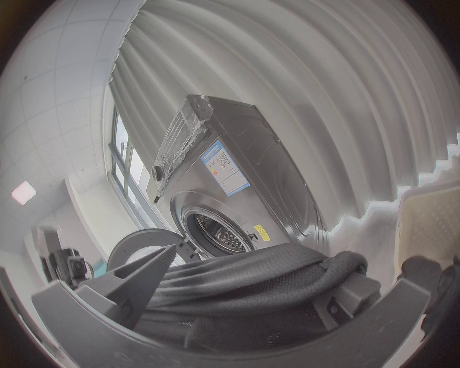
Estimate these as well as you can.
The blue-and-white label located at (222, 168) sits 0.258 m from the camera.
